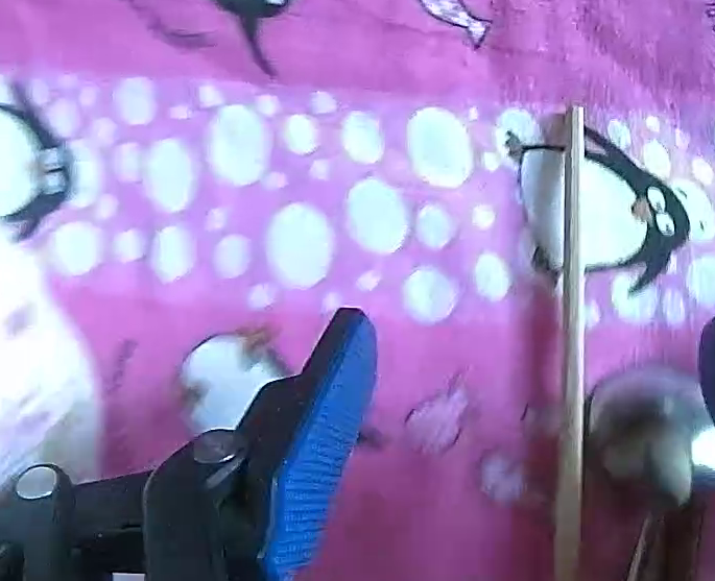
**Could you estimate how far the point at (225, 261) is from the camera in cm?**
The point at (225, 261) sits about 18.1 cm away.

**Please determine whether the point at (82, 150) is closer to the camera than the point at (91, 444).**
nope

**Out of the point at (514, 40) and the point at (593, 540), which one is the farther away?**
It would be the point at (514, 40).

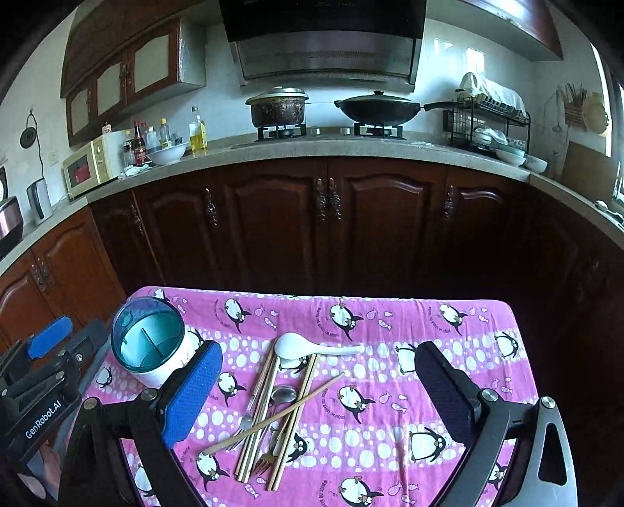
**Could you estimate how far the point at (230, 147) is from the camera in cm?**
The point at (230, 147) sits about 77.4 cm away.

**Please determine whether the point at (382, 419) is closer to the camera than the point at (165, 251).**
yep

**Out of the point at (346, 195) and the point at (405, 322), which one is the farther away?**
It would be the point at (346, 195).

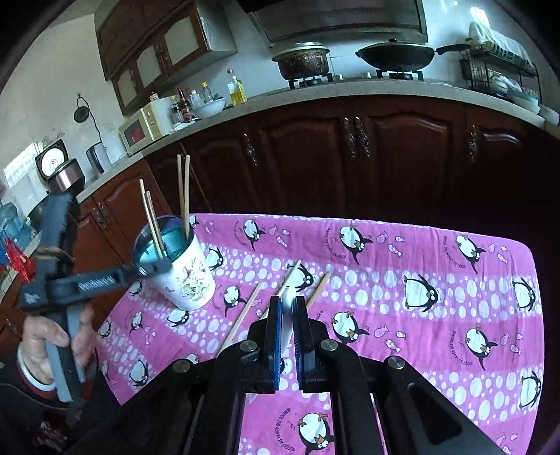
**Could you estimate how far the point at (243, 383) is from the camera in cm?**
The point at (243, 383) sits about 6.3 cm away.

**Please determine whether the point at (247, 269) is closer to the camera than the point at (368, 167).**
yep

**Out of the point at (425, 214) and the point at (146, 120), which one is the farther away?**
It would be the point at (146, 120).

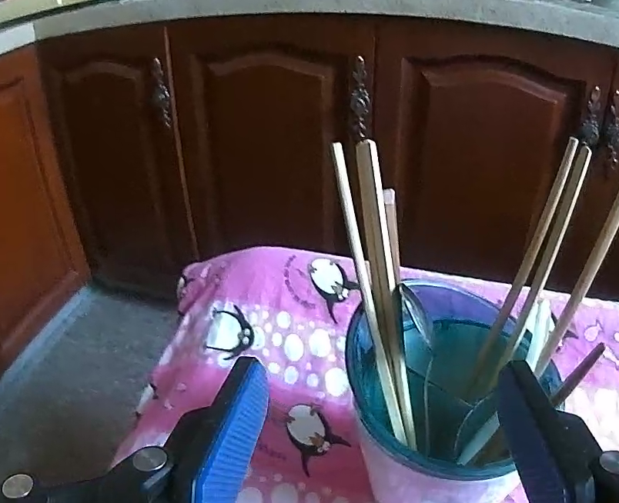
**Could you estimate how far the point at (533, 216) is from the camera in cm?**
The point at (533, 216) sits about 80.0 cm away.

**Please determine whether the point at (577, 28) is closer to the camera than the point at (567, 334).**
nope

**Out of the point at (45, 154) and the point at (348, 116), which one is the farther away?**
It would be the point at (45, 154).

